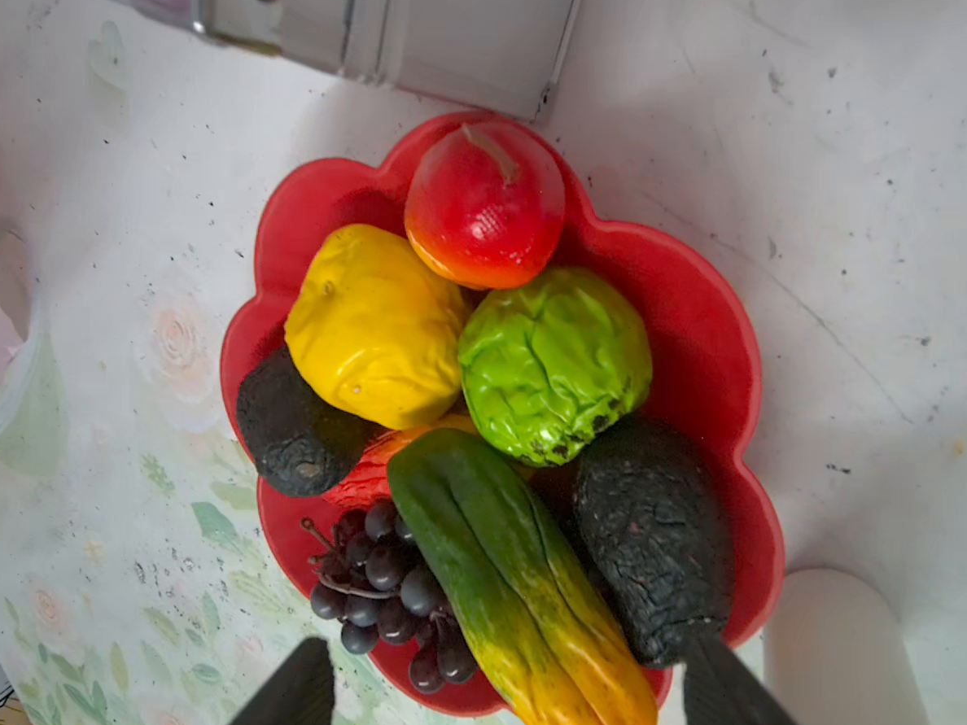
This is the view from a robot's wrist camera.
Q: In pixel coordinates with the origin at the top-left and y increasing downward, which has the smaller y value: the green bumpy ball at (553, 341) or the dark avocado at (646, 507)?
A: The green bumpy ball.
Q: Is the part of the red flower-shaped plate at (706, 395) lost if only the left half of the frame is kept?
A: Yes.
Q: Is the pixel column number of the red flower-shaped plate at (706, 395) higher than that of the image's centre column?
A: Yes.
